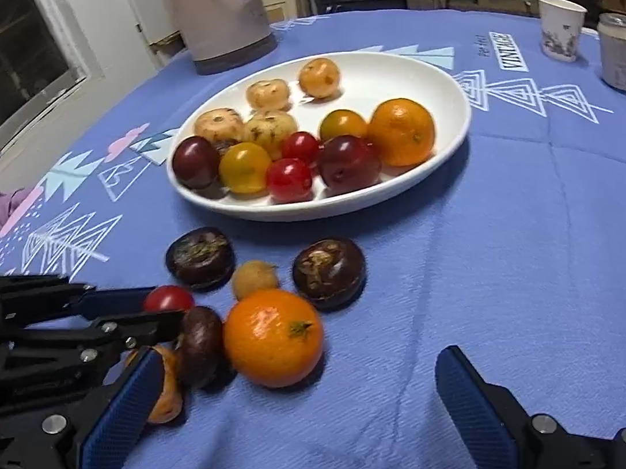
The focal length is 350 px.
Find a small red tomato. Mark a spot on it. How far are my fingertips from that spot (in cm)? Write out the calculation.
Where the fingertips would meet: pixel (301, 352), depth ≈ 12.9 cm
Small red tomato: pixel (289, 180), depth ≈ 22.5 cm
Forward = object depth − fingertip depth = 22.5 − 12.9 = 9.6 cm
Right of the fingertips ≈ -0.7 cm
Down from the fingertips ≈ -8.4 cm
Distance = √(forward² + right² + down²) = √(9.6² + (-0.7)² + (-8.4)²) = 12.8 cm
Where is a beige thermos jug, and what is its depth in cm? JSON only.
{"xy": [212, 22], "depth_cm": 46.7}
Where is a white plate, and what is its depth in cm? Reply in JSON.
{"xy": [372, 76], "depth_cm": 33.1}
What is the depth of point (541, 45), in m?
0.36
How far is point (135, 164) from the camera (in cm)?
37.7
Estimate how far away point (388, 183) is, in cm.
19.0
